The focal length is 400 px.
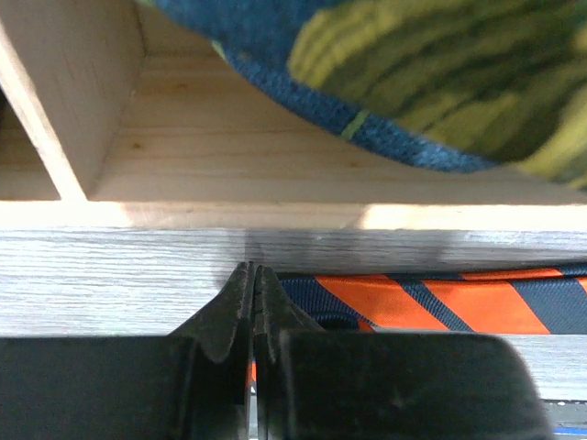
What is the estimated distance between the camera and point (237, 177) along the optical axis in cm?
6.1

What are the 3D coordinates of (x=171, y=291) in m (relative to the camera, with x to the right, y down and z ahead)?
(-0.053, 0.031, 0.168)

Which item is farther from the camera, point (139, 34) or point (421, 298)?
point (421, 298)

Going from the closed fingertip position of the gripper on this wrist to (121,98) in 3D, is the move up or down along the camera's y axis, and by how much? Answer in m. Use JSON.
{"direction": "up", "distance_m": 0.040}

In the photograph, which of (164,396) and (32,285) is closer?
(164,396)

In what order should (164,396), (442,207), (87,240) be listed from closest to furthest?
(164,396)
(442,207)
(87,240)

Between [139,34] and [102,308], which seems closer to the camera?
[139,34]

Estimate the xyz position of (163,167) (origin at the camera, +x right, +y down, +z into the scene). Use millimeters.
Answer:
(-21, -8, 61)

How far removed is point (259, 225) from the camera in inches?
2.38

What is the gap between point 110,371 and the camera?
3.1 cm

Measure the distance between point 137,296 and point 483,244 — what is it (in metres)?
0.141

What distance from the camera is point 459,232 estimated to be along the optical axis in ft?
0.469

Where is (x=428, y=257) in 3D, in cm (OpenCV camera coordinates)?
(5.1, 1.4, 15.4)

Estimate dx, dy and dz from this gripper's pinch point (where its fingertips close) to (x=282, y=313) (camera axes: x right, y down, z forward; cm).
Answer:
(1.3, 0.3, -5.5)

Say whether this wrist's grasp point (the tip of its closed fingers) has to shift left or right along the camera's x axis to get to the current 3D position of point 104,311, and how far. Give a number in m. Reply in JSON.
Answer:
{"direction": "left", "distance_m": 0.074}

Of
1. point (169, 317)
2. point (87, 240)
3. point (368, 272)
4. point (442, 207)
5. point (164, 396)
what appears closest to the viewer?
point (164, 396)

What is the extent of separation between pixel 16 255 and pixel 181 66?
0.115 metres

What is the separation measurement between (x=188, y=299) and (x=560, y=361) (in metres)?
0.211

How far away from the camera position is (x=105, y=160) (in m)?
0.061

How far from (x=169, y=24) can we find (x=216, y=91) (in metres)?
0.020

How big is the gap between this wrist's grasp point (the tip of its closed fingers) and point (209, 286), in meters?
0.028

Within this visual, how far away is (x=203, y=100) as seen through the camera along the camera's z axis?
0.074m

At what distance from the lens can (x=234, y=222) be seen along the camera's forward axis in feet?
0.196

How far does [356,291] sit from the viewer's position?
15.8cm

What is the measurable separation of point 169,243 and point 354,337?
0.390 ft

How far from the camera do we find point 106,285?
0.162 metres

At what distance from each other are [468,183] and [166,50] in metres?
0.066
